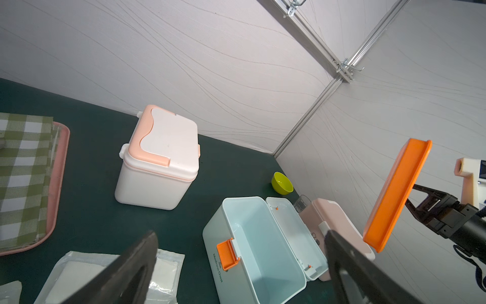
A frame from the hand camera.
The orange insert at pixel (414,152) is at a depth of 12 in.
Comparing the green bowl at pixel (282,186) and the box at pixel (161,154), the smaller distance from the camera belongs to the box.
